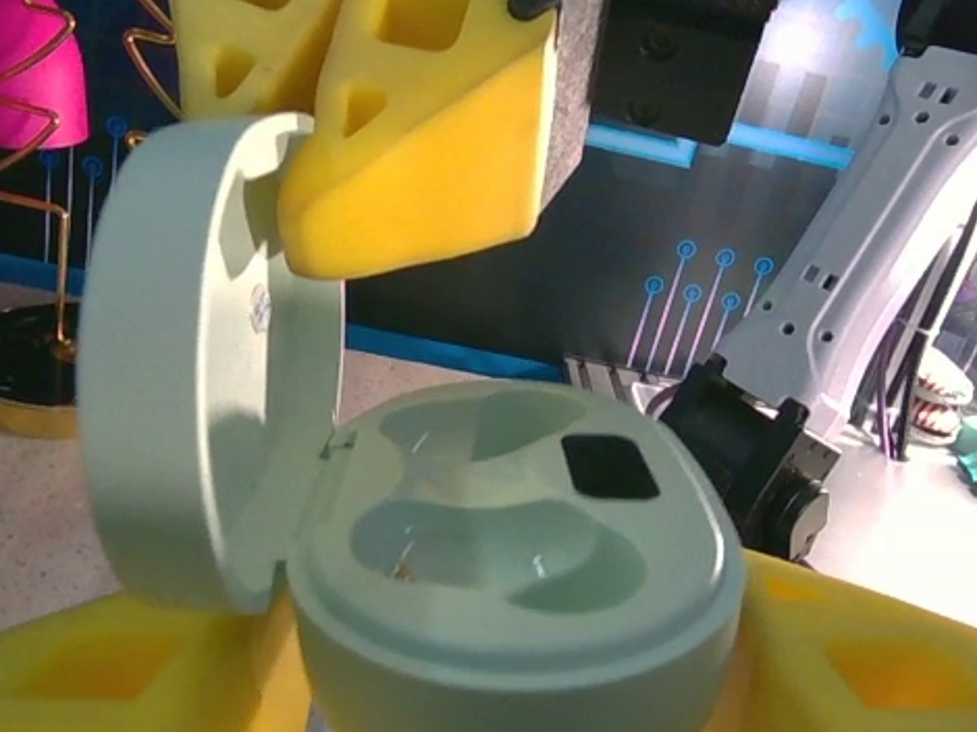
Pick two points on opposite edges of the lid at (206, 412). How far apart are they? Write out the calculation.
True size ≈ 4.3 cm
Edge pixels: (193, 604), (226, 121)
Apparent size = √((226 − 193)² + (604 − 121)²) = 484 px
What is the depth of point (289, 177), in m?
0.09
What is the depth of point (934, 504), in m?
0.65
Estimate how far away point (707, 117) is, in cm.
15.2
